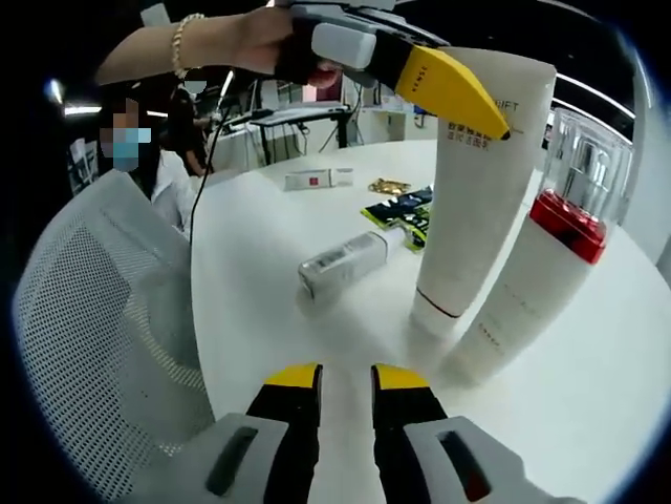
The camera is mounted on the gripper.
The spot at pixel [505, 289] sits 3.4 in from the camera.
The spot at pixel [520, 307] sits 3.0 in from the camera.
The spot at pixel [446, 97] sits 2.4 in from the camera.
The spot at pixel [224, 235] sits 11.1 in from the camera.
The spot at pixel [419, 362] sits 5.7 in from the camera.
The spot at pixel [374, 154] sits 21.9 in from the camera.
